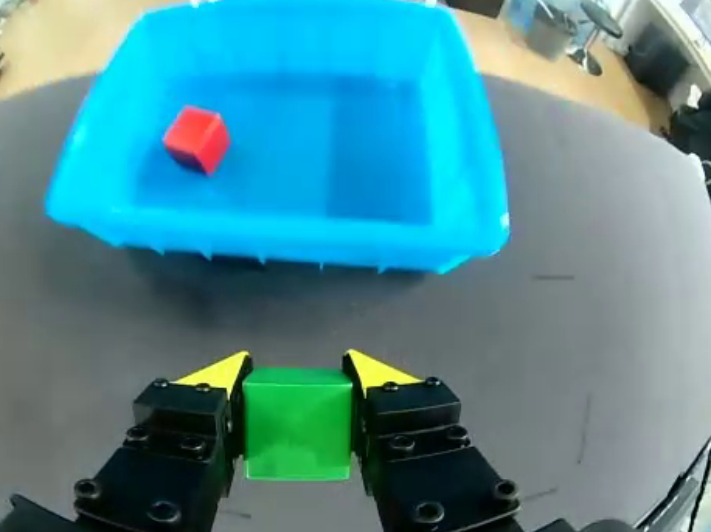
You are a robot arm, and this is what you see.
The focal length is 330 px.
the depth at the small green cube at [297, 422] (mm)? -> The camera sees the small green cube at [297, 422] at a depth of 89 mm.
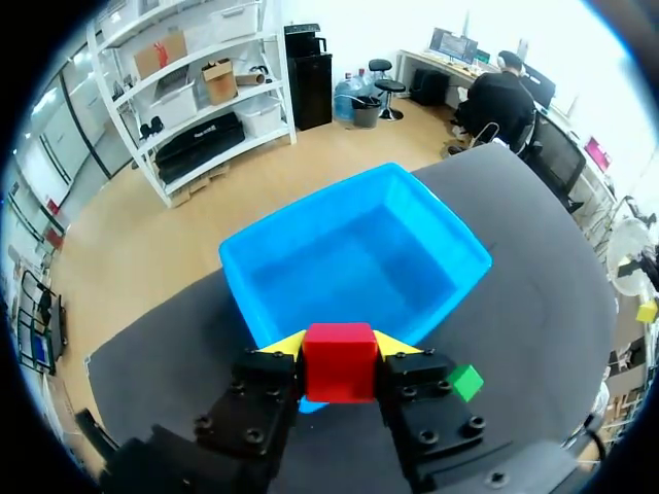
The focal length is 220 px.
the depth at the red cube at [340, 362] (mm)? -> The camera sees the red cube at [340, 362] at a depth of 84 mm.
